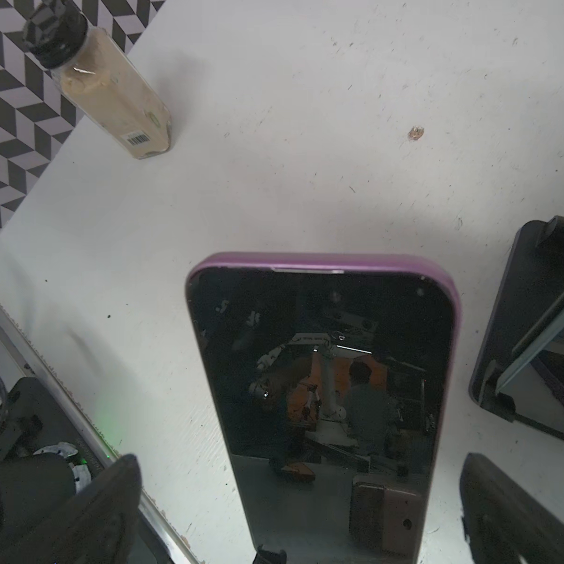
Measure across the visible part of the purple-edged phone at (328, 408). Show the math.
Physical size ≈ 6.5 cm
Opposite edges: (216, 407), (441, 410)
Apparent size = √((441 − 216)² + (410 − 407)²) = 225 px
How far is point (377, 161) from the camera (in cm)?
23.9
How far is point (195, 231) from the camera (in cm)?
27.1
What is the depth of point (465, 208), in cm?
21.4
